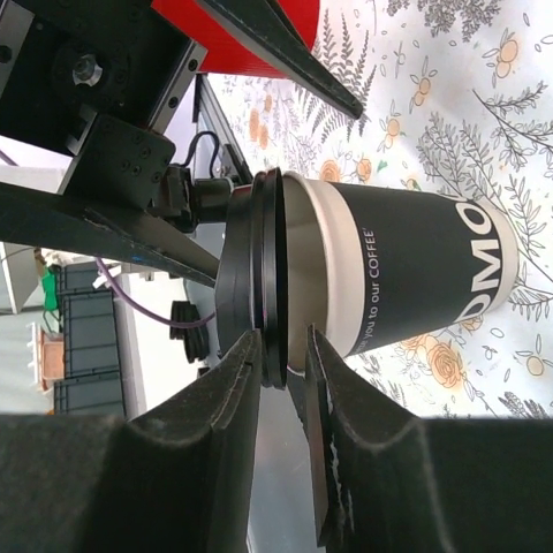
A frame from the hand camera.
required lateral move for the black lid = left
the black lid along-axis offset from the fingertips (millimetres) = 19
